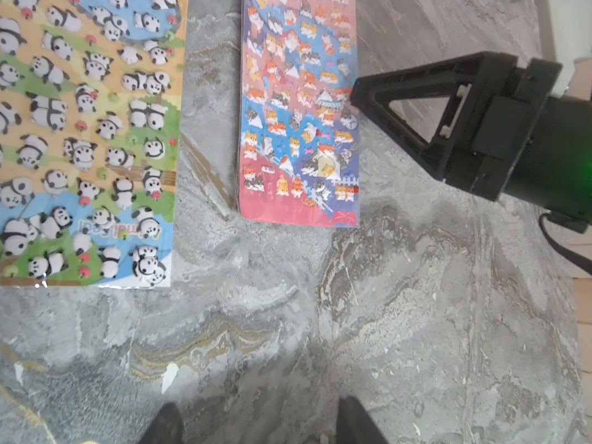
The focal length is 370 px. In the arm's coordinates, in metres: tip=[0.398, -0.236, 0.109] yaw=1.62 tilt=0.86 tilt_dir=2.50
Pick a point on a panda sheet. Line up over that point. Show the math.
Panda sheet: at (50, 84)
Spot straight below the gripper: (140, 351)
Error right in the image ≈ -0.045 m
Error up in the image ≈ 0.106 m
Image right, in the arm's axes = (cos(yaw), sin(yaw)) = (cos(1.62), sin(1.62)) = (-0.049, 0.999)
Image up, in the arm's axes = (-sin(yaw), cos(yaw)) = (-0.999, -0.049)
Move = error right × image right + error up × image up = -0.045 × (-0.049, 0.999) + 0.106 × (-0.999, -0.049) = (-0.104, -0.050) m
Goal = tip + move = (0.398, -0.236) + (-0.104, -0.050) = (0.294, -0.286) m
Length of the move = √((-0.104)² + (-0.050)²) = 0.115 m
Lined up already (within 0.02 m)? 0.115 ≥ 0.02, so no
